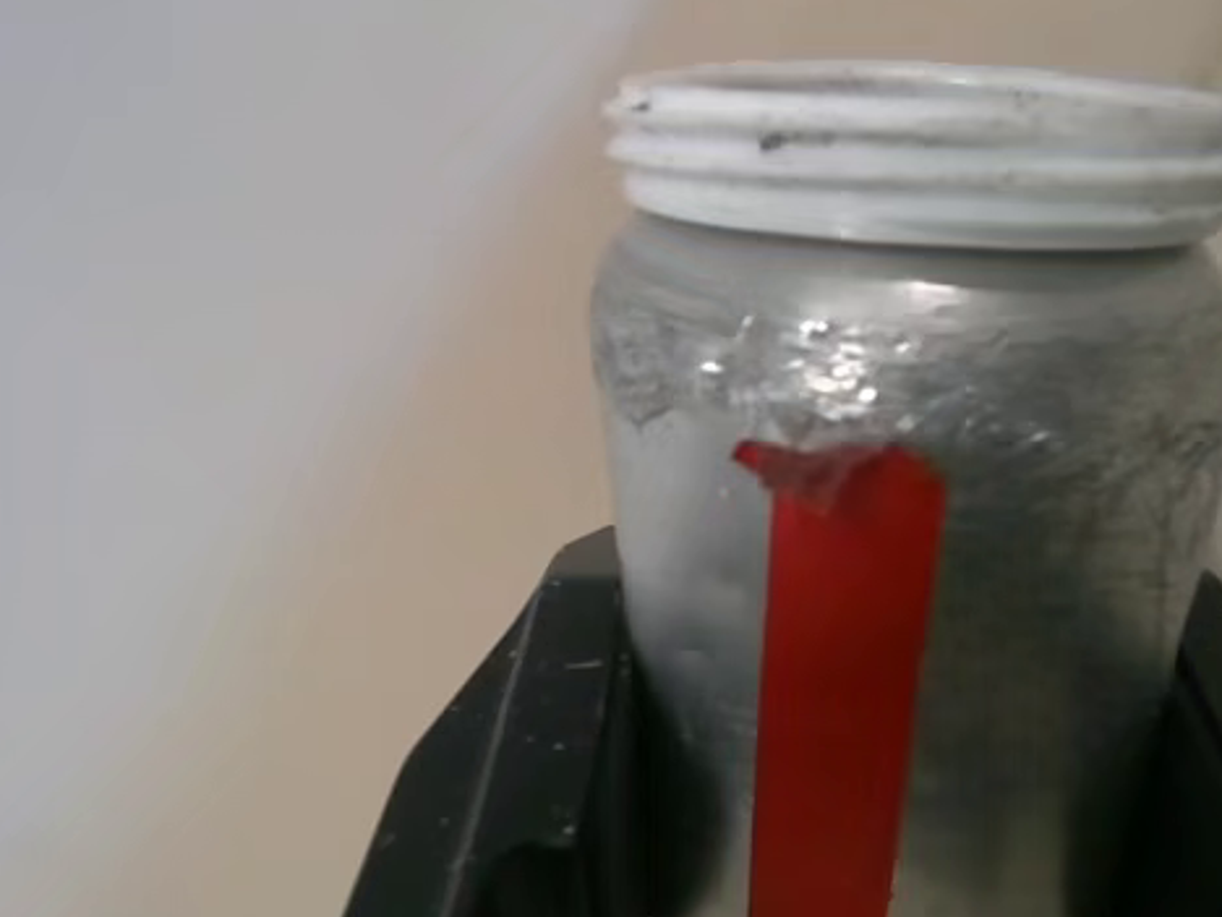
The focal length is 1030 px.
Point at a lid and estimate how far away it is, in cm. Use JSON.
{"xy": [836, 150], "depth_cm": 5.8}
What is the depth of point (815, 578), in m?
0.060
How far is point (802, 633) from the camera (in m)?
0.062
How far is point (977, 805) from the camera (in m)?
0.065
